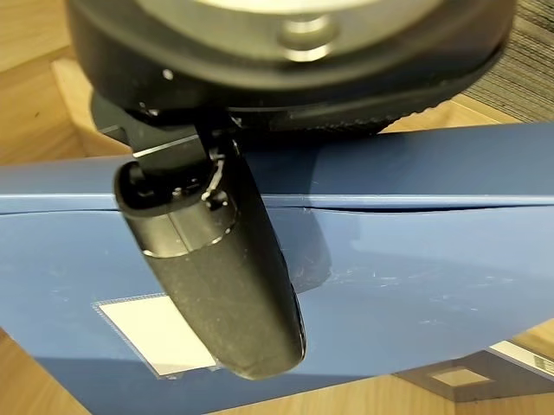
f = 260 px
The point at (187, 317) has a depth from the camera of 6 cm.
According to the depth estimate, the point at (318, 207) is 8 cm from the camera.
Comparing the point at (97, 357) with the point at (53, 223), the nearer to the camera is the point at (53, 223).
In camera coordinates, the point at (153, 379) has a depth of 16 cm.
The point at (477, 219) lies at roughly 8 cm from the camera.
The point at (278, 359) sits 7 cm from the camera.
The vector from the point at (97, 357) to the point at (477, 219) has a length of 19 cm.
